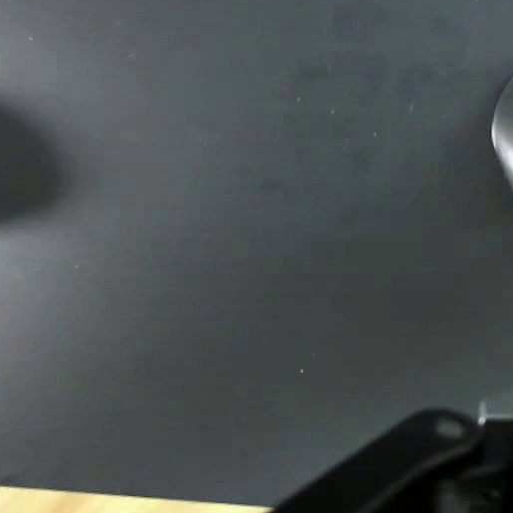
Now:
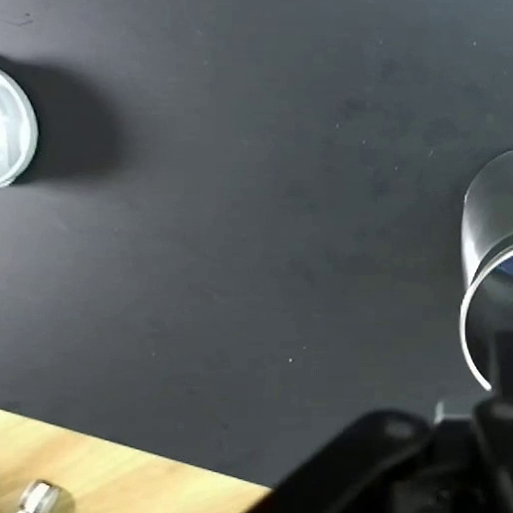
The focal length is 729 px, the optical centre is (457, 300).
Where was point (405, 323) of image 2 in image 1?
[420, 305]
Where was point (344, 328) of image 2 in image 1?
[354, 324]
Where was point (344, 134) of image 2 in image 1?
[309, 107]
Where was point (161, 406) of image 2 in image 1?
[173, 447]
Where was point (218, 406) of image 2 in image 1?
[234, 434]
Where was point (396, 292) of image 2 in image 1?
[403, 273]
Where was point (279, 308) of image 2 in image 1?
[278, 316]
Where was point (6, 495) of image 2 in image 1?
out of view
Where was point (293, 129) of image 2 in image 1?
[251, 113]
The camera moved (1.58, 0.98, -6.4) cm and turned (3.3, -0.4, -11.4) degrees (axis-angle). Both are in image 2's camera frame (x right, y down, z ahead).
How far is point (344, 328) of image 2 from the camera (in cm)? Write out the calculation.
In image 1: (354, 324)
Lens distortion: small
Corrected for the turn = (354, 324) rotated by (-3.3, 0.4, 11.4) degrees = (352, 345)
Disparity in y = 345 − 328 = 17 px
Pixels from centre = 345 − 300 = 45 px
Depth = (focal length × move down − pixels from centre × move ahead) / disparity = (729 × 0.98 − 45 × (-6.4)) / 17 = (714.42 − (-288)) / 17 = 1002.42 / 17 = 59.0 cm
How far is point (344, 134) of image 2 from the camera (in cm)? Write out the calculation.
In image 1: (309, 107)
Lens distortion: small
Corrected for the turn = (309, 107) rotated by (-3.3, 0.4, 11.4) degrees = (353, 127)
Disparity in x = 353 − 344 = 9 px, too small to triangulate
Depth ≈ 53.6 cm
